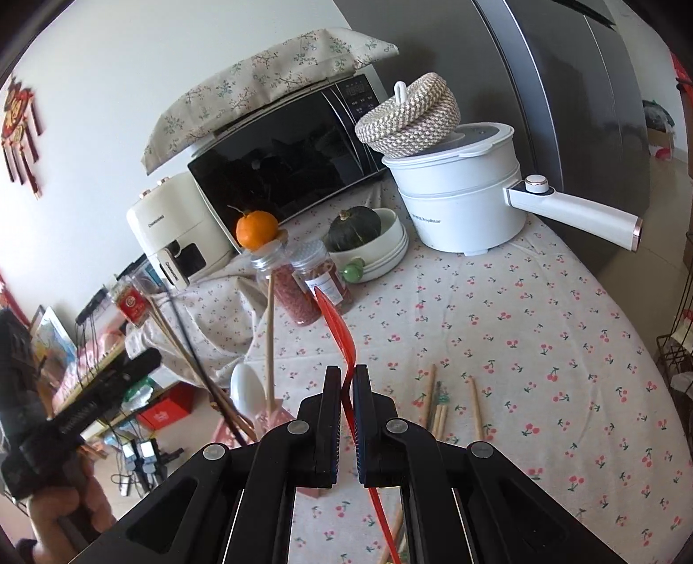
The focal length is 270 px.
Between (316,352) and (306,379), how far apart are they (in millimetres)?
48

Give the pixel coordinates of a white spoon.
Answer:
(247,389)

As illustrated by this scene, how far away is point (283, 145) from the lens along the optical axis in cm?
53.0

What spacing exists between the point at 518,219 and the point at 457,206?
116 millimetres

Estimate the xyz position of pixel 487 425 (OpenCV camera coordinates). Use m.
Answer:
(0.135, 0.134, 0.210)

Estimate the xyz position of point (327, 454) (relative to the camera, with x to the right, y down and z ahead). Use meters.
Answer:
(-0.006, 0.050, 0.068)

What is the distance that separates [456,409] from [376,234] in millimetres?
323

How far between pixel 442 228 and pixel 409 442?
0.384m

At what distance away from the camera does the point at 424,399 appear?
0.879 ft

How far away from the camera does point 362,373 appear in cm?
10.8

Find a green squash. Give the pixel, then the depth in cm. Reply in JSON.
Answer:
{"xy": [355, 229], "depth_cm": 46.2}

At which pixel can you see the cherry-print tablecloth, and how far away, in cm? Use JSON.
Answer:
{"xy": [546, 347], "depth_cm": 23.8}

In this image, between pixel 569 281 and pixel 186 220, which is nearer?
pixel 569 281

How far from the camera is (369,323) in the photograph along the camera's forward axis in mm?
402

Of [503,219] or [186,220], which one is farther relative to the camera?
[186,220]

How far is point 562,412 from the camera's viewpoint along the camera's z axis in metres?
0.174

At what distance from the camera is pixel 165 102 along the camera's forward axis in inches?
24.61

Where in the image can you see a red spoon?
(335, 325)

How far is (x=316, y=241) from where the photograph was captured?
42.0cm

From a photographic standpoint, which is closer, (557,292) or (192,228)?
(557,292)

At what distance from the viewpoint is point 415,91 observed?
31.2cm
